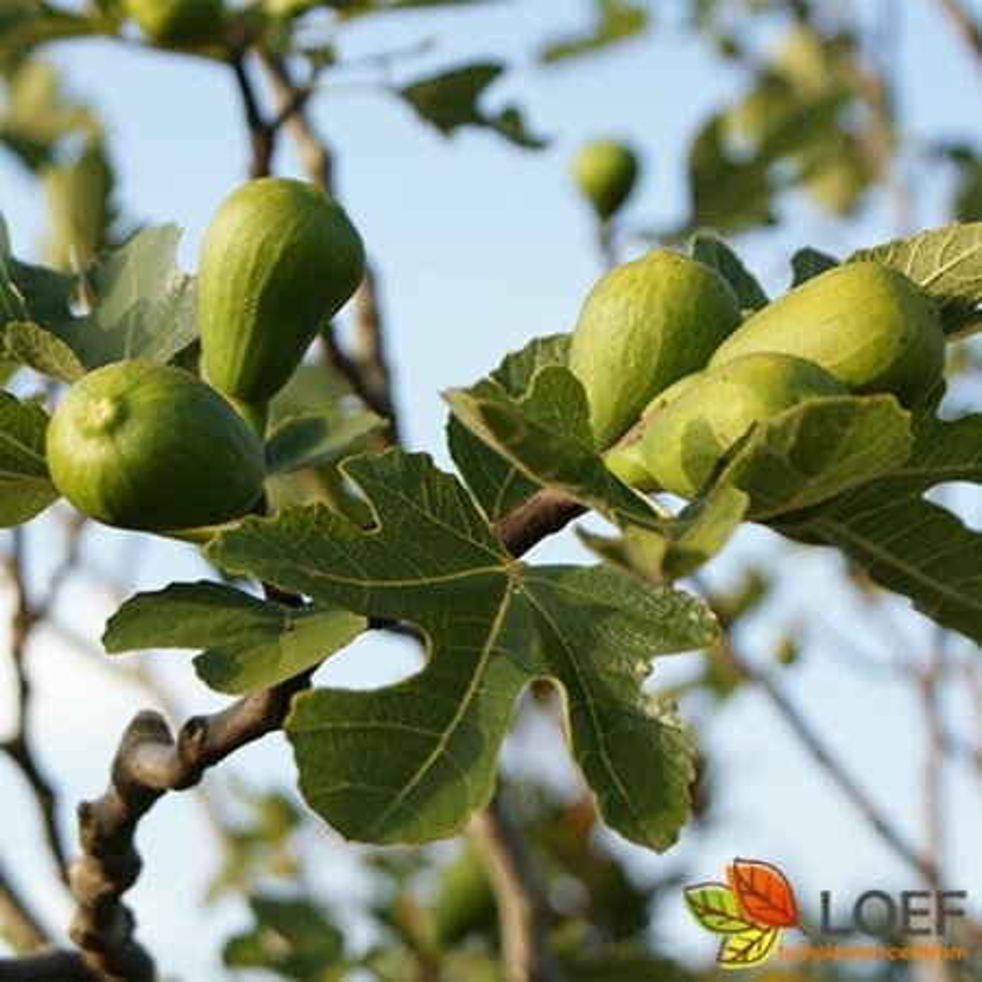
From the branch at (188,764) to the unripe fig at (854,330) it is 7.8 inches.
From the viewpoint of this photo, the branch at (188,764) is 27.2 inches away.
The z-distance from the camera to the unripe fig at (854,330) is 24.5 inches.
Measured in 3D, the distance from point (448,503) to point (959,461) is 4.7 inches.
In this image, the depth of point (959,461) is roughly 26.0 inches.
Point (655,795) lies at roughly 25.5 inches from the camera.
Point (291,193) lies at a distance from point (655,795) of about 6.9 inches.
Point (448,503) appears at a camera distance of 26.1 inches.
